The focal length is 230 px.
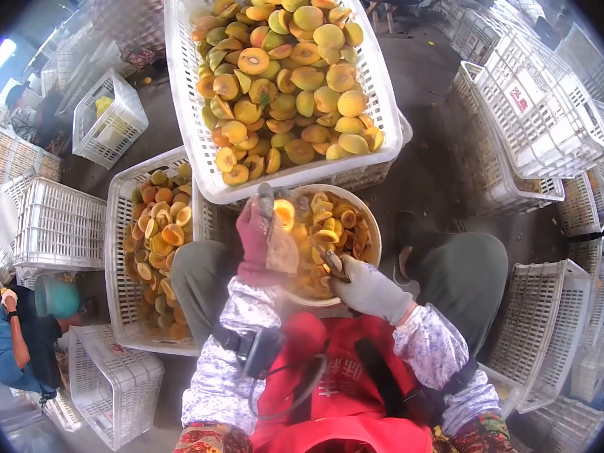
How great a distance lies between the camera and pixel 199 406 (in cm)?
20.2

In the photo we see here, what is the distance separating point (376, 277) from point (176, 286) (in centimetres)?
29.8

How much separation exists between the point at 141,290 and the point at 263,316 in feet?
1.770

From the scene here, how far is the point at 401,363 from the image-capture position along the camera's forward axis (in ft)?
0.958

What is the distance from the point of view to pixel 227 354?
0.852ft

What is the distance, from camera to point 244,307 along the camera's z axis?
285mm

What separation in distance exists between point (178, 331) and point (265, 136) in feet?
1.726

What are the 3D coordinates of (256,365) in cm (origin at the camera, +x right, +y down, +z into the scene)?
(-5.6, 17.1, 24.6)

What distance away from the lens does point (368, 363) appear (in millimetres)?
325

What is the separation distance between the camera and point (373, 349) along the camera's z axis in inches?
13.72

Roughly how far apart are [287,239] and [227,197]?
13.4 cm

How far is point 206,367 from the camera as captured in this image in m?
0.252

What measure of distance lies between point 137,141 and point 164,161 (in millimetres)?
602

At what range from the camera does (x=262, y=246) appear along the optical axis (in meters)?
0.290

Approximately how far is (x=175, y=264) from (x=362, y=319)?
413 millimetres

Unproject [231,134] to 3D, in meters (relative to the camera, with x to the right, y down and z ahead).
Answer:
(-0.137, -0.183, 0.417)

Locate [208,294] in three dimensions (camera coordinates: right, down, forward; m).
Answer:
(-0.138, 0.099, 0.314)

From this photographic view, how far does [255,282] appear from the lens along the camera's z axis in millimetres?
289
